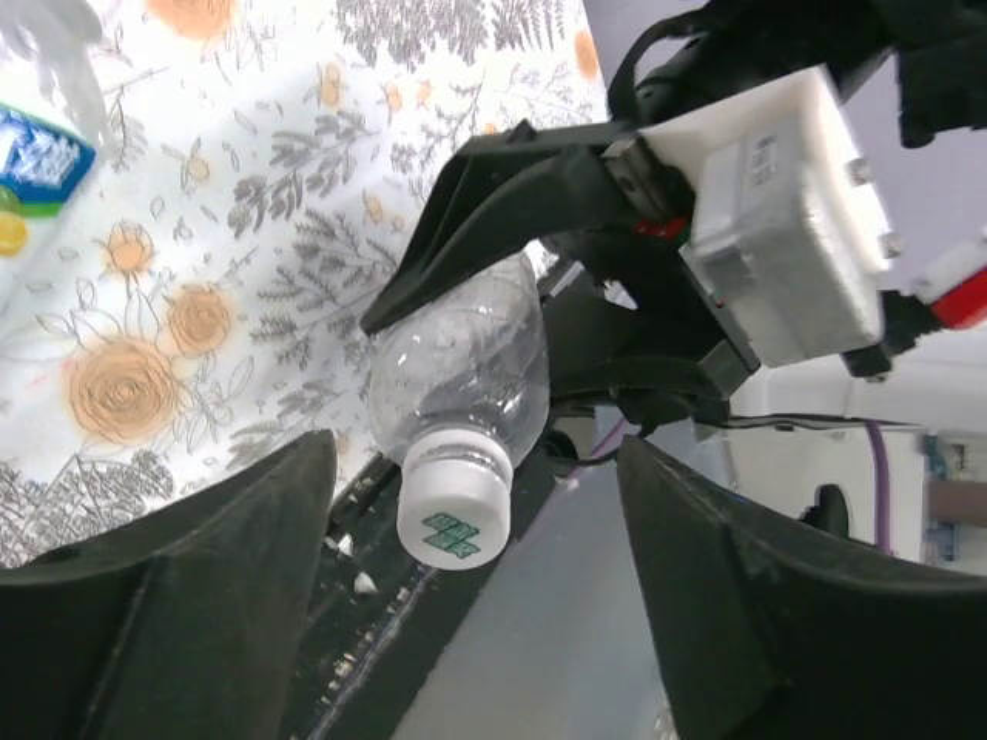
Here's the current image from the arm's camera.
Q: What is the projected distance from the fingertips to the flowered cloth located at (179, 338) along the approach direction, in cm? No need to be exact. Don't use digits.
A: Nine centimetres.
Q: side-to-side offset of the flowered cloth from fingertips
Give it in cm. No need to be exact. Don't use digits.
A: Left: twelve centimetres.
Q: Robot self-check: advance 6 centimetres in gripper direction; still short of the bottle located at (457, 400)?
A: No.
